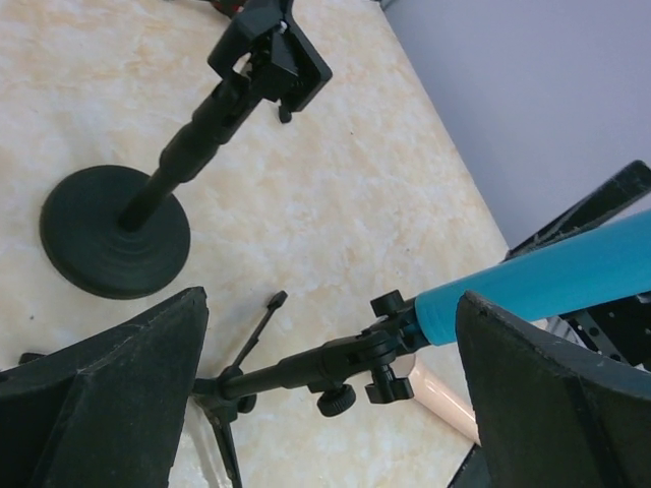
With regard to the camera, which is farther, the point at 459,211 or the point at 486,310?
the point at 459,211

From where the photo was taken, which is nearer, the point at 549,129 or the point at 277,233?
the point at 277,233

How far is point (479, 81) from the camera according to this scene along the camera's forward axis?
854 mm

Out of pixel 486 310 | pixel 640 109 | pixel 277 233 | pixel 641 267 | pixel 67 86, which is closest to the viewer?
pixel 486 310

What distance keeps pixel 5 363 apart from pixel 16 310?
0.111 feet

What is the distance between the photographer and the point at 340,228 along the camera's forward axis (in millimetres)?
529

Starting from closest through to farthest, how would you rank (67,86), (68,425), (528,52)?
(68,425) → (67,86) → (528,52)

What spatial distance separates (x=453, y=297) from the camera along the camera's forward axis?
0.222 m

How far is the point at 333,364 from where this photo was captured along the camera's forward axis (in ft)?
0.735

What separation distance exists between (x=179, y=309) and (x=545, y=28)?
34.03 inches

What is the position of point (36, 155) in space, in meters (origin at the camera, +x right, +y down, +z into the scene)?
(-0.218, -0.067, 0.328)

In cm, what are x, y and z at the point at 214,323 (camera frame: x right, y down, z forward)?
(-9.4, 6.8, 37.2)

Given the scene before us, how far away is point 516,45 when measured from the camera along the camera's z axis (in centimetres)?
79.9

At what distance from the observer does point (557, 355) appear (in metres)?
0.089

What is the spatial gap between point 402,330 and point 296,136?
370 mm

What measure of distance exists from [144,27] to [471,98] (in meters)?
0.642

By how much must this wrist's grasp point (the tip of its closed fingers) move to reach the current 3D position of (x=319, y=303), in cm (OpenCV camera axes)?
(-0.6, 4.3, 31.1)

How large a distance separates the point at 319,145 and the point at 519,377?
1.618ft

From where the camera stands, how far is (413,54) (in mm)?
920

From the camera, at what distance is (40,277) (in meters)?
0.300

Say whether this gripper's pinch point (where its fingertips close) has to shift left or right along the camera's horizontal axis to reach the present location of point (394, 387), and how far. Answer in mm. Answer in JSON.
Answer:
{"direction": "right", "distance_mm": 32}

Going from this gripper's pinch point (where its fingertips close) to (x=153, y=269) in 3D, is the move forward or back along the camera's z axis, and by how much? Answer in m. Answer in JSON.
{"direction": "forward", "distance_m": 0.191}

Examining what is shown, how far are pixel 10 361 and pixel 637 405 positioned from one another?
1.061 feet

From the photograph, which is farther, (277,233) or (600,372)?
(277,233)

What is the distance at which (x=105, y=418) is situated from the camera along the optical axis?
8.3 centimetres

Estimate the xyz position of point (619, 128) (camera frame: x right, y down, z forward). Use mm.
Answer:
(499, -195, 736)

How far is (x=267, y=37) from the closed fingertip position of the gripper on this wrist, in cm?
12.1
